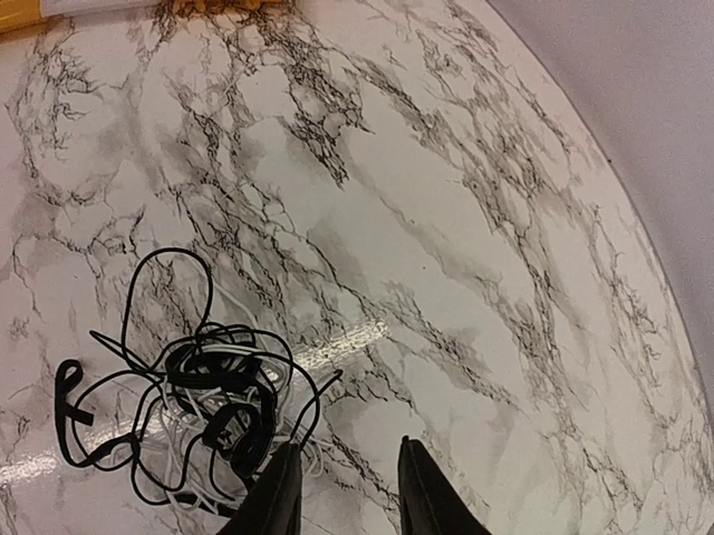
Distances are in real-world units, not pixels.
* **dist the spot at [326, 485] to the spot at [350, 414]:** 46mm
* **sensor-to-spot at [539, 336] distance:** 263mm
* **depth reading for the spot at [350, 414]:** 214mm
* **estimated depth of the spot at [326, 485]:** 197mm
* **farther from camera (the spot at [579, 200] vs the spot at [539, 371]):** the spot at [579, 200]
